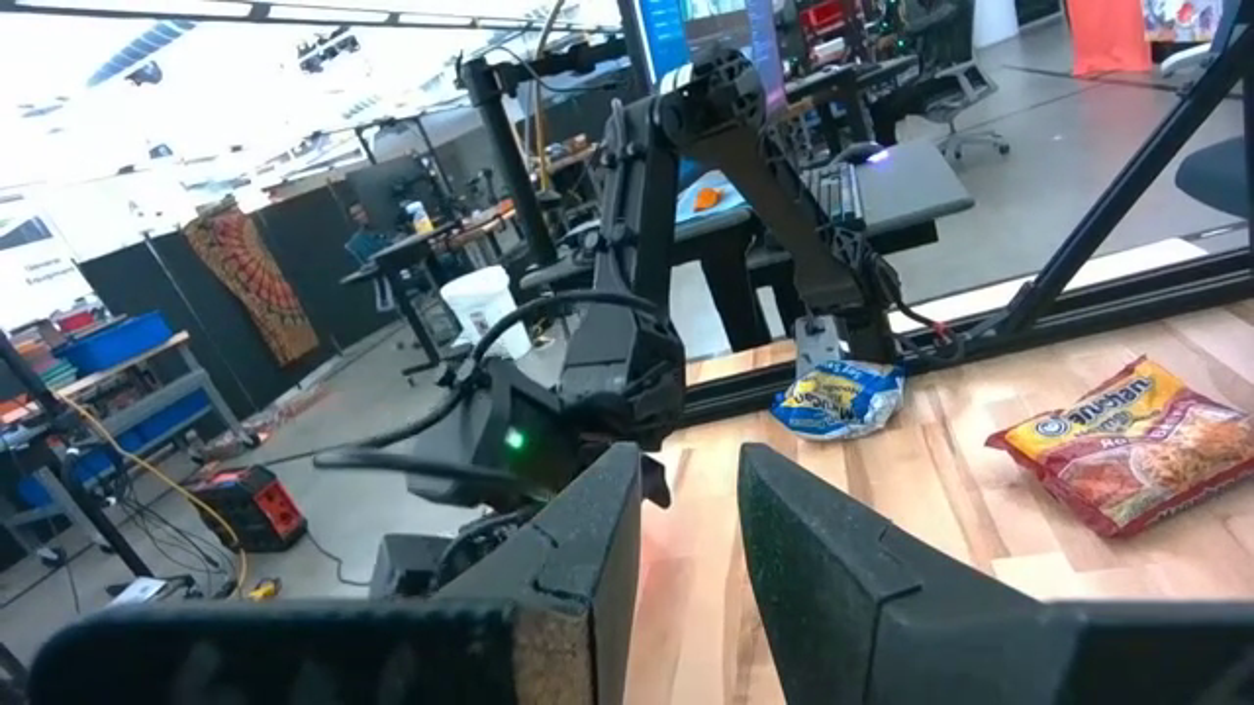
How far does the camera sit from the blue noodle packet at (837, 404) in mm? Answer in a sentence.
Measured from the camera, the blue noodle packet at (837, 404) is 632 mm away.
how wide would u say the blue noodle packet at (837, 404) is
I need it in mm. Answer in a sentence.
The real width of the blue noodle packet at (837, 404) is roughly 118 mm.
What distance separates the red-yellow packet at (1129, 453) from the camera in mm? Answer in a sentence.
From the lens, the red-yellow packet at (1129, 453) is about 432 mm away.
